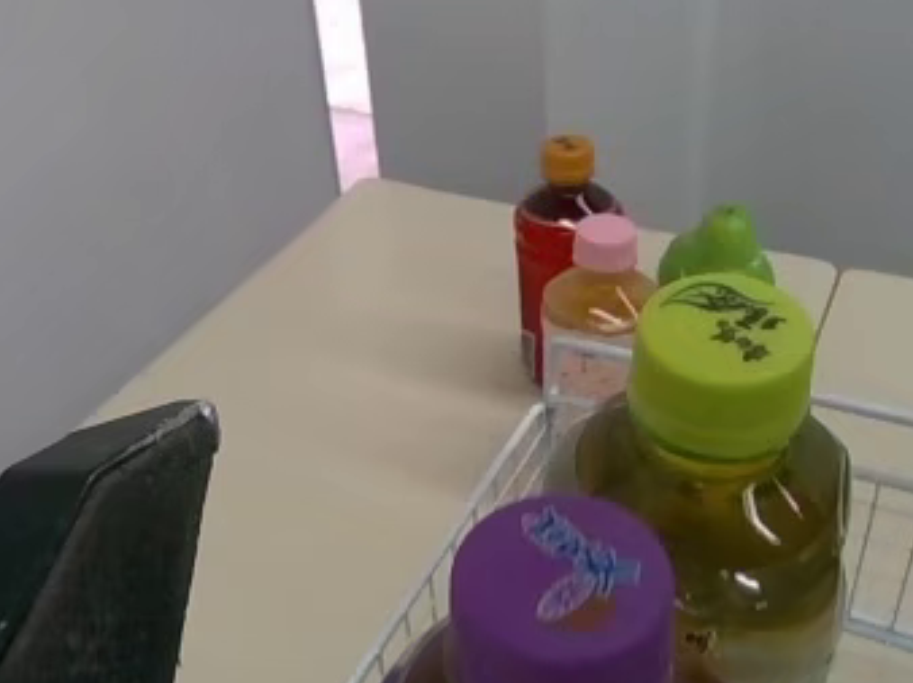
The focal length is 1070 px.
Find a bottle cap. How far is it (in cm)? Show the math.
Position in the image: (722, 354)
Endpoints: (632, 353), (809, 378)
Size in pixels = sqrt((809 - 632)^2 + (378 - 353)^2) = 179 px
Real size ≈ 3.0 cm
Depth = focal length * real size / size in pixels = 1070 * 3.0 / 179 = 17.9 cm
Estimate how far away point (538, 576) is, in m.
0.144
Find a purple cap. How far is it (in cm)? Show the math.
Position in the image: (560, 579)
Endpoints: (452, 620), (673, 620)
Size in pixels = 673 - 452 = 221 px
Real size ≈ 2.9 cm
Depth = focal length * real size / size in pixels = 1070 * 2.9 / 221 = 14.0 cm
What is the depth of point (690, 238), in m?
0.649
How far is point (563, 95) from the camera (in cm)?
97.6
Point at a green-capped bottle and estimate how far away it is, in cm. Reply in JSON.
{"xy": [711, 449], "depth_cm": 18.2}
